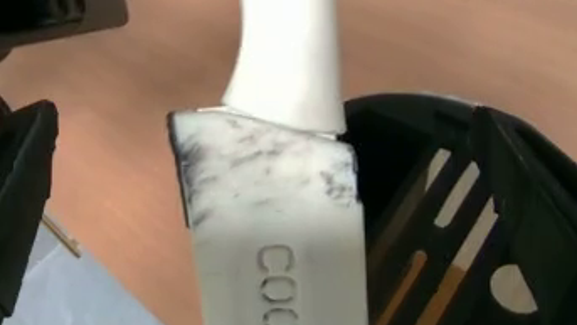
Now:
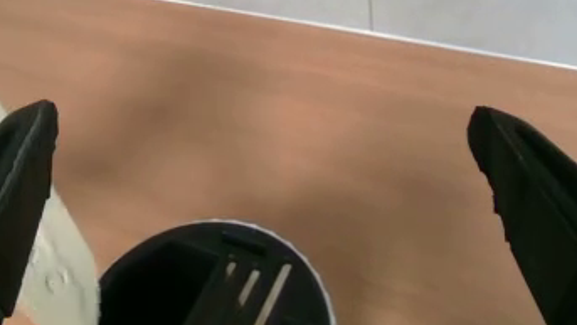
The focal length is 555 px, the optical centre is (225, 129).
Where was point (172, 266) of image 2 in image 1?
[368, 138]
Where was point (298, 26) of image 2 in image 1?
out of view
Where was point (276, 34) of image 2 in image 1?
out of view
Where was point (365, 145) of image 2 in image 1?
[533, 55]
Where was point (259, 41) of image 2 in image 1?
out of view
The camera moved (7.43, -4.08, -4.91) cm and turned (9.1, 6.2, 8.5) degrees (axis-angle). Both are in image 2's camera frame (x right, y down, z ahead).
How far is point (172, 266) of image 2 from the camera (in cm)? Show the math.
Same point in image 1: (368, 138)
Lens distortion: small
Corrected for the turn = (368, 138) rotated by (-9.1, -6.2, -8.5) degrees = (313, 209)
Disparity in x = 313 - 172 = 141 px
Pixels from centre = 313 - 225 = 88 px
Depth = (focal length × move right - pixels from centre × move ahead) / disparity = (555 × 7.43 - 88 × (-4.91)) / 141 = (4123.65 - (-432.08)) / 141 = 4555.73 / 141 = 32.3 cm
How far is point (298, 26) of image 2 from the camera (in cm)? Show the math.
Same point in image 1: out of view, so can't triangulate
Estimated depth ≈ 80.2 cm
